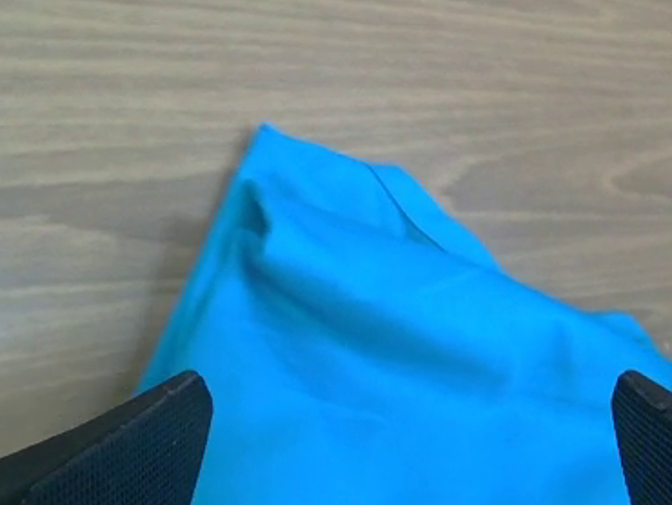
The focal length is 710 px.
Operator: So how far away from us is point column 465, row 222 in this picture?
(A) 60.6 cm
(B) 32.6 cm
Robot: (B) 32.6 cm
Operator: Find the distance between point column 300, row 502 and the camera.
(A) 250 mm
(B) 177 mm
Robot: (A) 250 mm
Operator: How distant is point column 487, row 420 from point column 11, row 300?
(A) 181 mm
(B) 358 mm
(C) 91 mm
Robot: (A) 181 mm
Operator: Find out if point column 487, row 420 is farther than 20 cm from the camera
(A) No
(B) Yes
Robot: (B) Yes
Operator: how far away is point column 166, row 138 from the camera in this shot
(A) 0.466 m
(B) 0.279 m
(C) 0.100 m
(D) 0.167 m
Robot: (B) 0.279 m
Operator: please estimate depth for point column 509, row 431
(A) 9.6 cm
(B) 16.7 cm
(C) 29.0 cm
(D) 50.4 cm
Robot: (C) 29.0 cm
